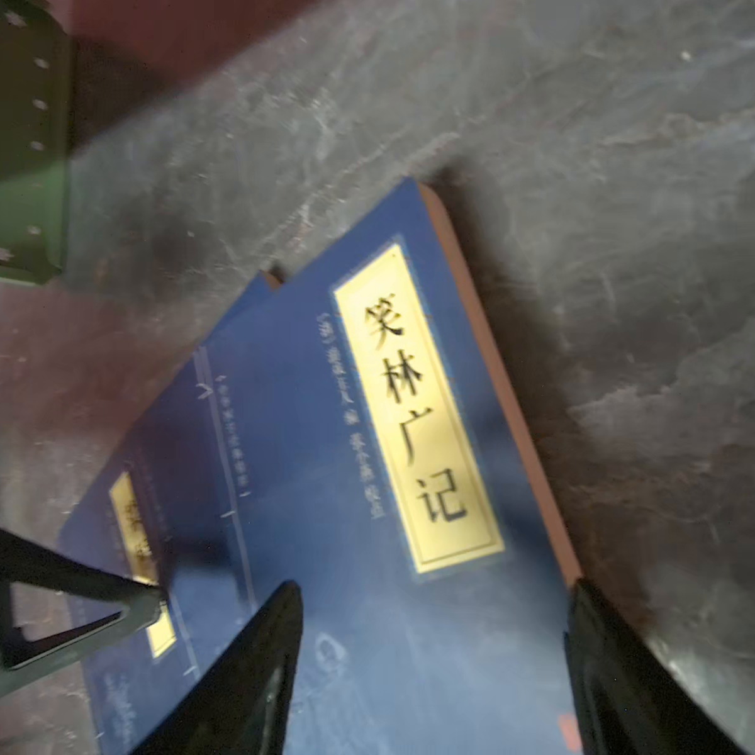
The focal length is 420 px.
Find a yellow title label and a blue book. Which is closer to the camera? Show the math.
Yellow title label: pixel (450, 523), depth ≈ 12.3 cm
Blue book: pixel (328, 460), depth ≈ 14.8 cm
Compare the depths: 12.3 < 14.8
Closer: yellow title label
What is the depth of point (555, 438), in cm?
12.9
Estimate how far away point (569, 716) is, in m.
0.103
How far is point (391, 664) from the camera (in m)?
0.131
